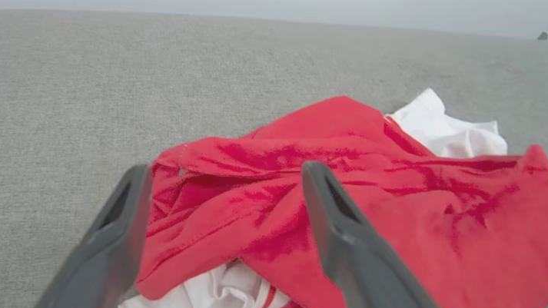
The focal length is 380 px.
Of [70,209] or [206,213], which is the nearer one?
[206,213]

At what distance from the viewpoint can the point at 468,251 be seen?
0.206 metres

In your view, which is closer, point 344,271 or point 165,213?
point 344,271

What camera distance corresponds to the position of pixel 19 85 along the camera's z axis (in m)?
0.286

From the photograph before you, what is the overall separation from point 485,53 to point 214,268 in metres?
0.376

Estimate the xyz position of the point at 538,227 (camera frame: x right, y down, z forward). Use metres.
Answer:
(0.148, 0.041, 0.230)

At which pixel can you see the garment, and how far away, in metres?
(393, 204), 0.202 metres

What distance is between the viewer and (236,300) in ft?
0.631

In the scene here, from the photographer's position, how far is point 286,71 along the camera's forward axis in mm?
342

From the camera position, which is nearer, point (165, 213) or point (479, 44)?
point (165, 213)

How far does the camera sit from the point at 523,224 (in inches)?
8.98

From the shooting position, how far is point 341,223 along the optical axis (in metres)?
0.084

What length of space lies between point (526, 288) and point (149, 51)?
32.1 cm

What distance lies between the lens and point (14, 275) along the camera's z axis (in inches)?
8.25

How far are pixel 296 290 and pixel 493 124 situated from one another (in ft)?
0.841

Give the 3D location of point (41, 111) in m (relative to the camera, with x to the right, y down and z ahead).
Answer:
(-0.182, -0.032, 0.275)

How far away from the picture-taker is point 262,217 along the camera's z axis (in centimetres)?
18.9

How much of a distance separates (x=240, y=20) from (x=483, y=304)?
313 millimetres
